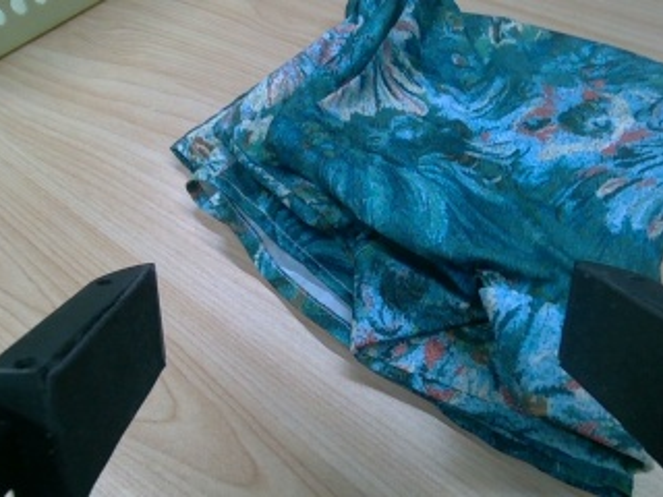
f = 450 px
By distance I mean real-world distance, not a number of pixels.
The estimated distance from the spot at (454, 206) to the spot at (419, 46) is 12.0cm.
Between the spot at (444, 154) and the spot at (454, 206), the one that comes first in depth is the spot at (454, 206).
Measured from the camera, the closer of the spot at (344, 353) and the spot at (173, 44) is the spot at (344, 353).
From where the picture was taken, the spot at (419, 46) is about 24.6cm away.
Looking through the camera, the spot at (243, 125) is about 19.9cm away.
